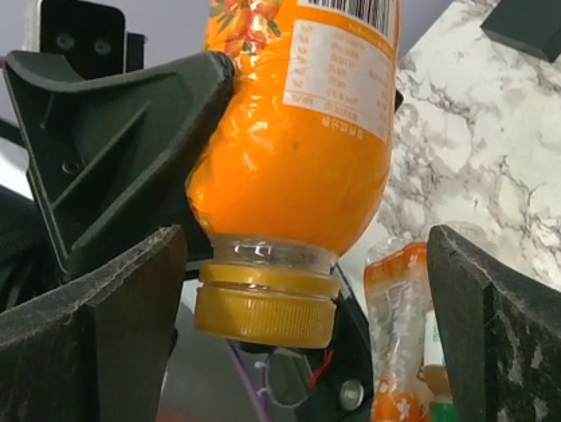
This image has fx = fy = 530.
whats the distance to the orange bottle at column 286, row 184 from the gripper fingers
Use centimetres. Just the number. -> 2.5
